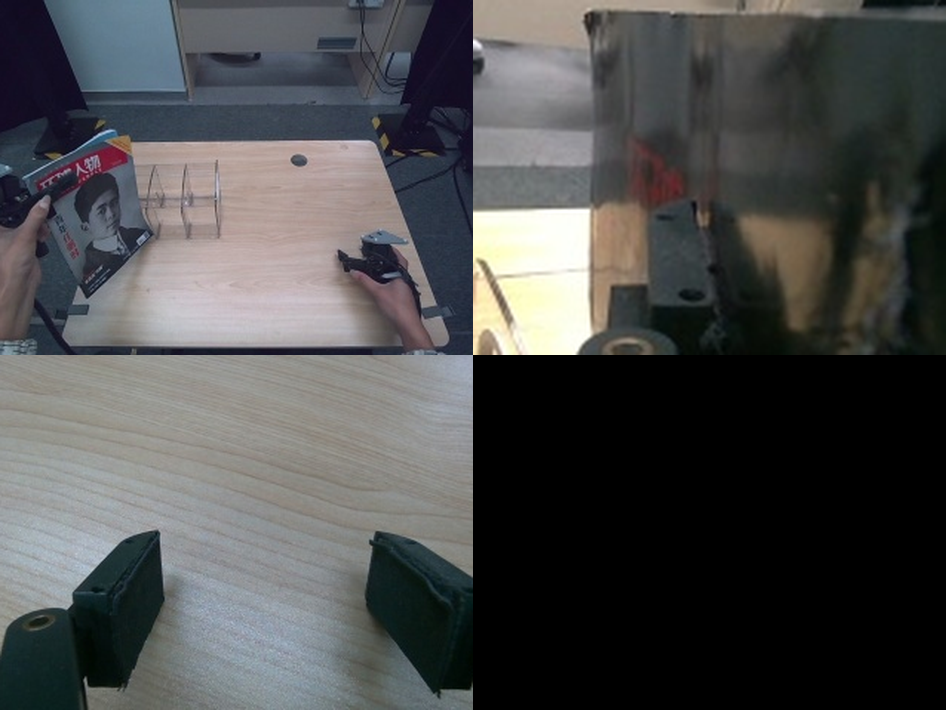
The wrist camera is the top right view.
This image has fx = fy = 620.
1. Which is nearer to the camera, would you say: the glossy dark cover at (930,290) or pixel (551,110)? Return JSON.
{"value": "glossy dark cover at (930,290)"}
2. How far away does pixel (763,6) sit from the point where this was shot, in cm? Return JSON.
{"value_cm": 183.3}
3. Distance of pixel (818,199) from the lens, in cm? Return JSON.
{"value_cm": 7.0}
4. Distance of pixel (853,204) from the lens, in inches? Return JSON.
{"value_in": 2.5}
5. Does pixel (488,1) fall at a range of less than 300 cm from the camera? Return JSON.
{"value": true}
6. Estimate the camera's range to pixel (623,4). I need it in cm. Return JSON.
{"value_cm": 164.0}
